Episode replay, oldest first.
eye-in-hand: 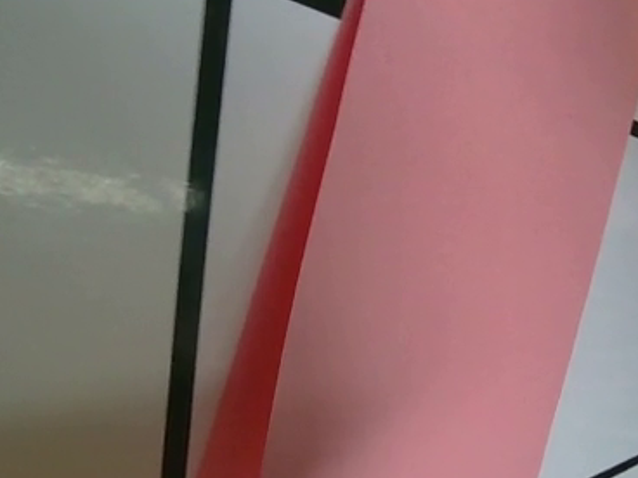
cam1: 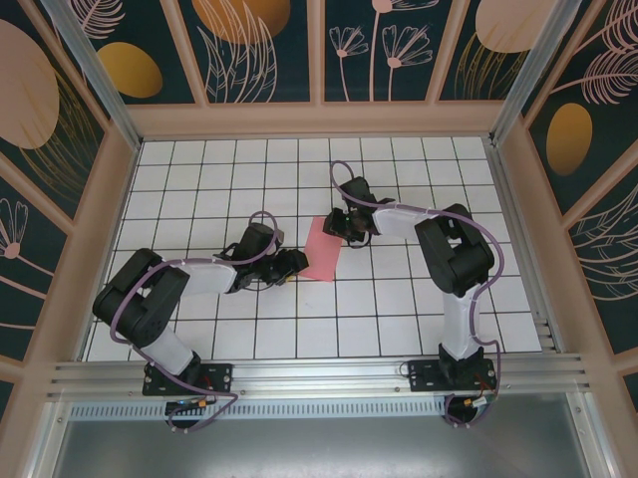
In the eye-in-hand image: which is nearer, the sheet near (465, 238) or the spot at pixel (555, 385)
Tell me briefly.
Closer: the sheet near (465, 238)

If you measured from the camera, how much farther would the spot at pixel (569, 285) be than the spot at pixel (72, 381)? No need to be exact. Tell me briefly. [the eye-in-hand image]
The spot at pixel (569, 285) sits 8 cm further back.

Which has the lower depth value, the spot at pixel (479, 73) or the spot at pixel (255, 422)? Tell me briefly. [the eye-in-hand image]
The spot at pixel (255, 422), by the look of it.

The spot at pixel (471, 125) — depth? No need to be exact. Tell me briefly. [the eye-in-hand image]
It's about 13 cm away.

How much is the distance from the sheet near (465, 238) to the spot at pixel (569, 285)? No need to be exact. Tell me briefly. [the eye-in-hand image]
Best guess: 5 cm.

